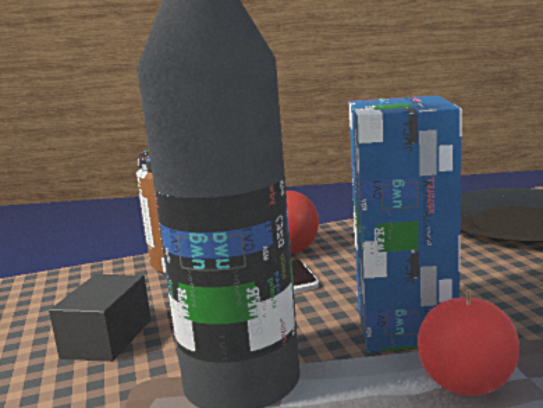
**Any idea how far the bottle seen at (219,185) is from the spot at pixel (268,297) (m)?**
I get 0.085 meters.

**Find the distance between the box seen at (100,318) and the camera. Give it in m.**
Roughly 0.492 meters.

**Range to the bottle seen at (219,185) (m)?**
Looks like 0.371 meters.

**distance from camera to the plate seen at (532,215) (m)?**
About 0.737 meters.

